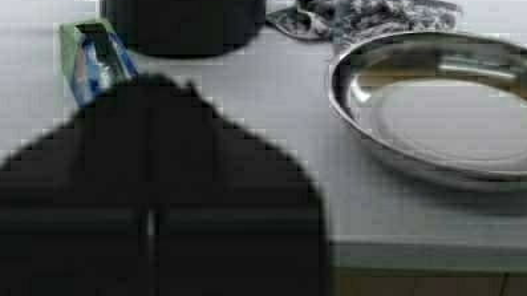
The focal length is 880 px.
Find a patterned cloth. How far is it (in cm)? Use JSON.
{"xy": [343, 13], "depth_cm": 112.0}
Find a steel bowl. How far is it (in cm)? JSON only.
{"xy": [465, 110], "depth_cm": 97.1}
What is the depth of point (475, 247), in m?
0.788
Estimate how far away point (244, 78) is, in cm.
103.9
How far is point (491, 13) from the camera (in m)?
1.186
